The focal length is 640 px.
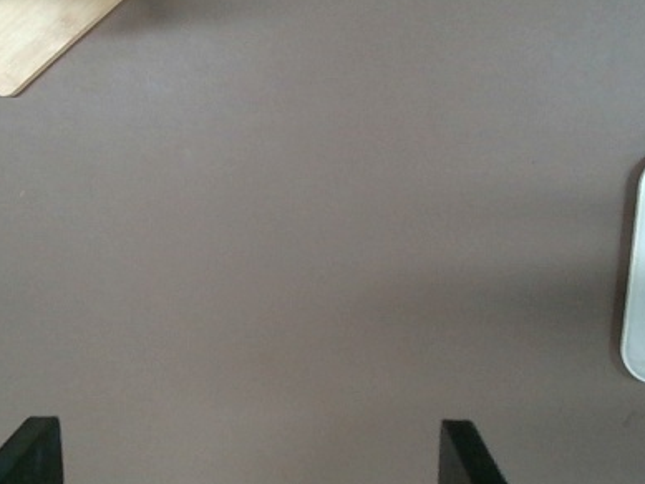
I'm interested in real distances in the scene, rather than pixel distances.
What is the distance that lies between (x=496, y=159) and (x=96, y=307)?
15.89 inches

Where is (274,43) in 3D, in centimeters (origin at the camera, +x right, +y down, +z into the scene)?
(-4.4, -18.1, 57.5)

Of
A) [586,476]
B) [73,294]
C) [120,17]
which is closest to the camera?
[120,17]

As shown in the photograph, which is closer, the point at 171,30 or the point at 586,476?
the point at 171,30

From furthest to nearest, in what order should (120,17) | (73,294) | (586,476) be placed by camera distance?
(586,476) > (73,294) > (120,17)

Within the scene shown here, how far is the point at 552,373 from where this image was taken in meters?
0.634

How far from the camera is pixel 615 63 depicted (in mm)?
584

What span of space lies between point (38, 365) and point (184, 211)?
0.702ft

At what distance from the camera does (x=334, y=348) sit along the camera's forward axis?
62.6 centimetres

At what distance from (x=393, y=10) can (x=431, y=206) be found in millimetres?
181

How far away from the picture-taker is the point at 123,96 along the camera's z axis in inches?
22.88

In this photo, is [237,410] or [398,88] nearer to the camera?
[398,88]

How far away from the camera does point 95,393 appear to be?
0.630 metres

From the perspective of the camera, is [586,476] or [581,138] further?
[586,476]

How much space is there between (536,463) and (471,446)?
0.570 m

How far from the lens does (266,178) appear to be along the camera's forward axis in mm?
597

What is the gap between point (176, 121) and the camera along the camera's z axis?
0.586 metres

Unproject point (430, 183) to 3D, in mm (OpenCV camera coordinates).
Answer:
(99, -55, 600)

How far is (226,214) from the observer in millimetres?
602

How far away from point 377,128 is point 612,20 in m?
0.230

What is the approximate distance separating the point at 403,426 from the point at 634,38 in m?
0.419

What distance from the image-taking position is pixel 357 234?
0.607 meters

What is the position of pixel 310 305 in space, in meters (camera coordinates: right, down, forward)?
(-0.012, 0.060, 0.618)
